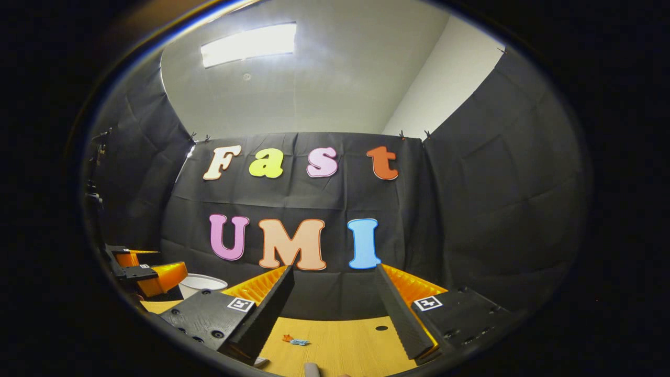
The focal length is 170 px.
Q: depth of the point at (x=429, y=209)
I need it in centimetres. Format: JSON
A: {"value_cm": 97.3}
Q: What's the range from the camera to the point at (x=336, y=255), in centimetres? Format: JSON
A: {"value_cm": 80.3}
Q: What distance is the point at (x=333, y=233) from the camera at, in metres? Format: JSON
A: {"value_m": 0.871}
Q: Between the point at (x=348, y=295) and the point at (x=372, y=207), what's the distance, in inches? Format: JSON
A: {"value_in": 22.7}
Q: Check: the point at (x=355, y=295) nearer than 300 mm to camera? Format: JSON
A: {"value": false}
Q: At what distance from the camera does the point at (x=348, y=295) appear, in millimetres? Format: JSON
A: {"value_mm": 692}
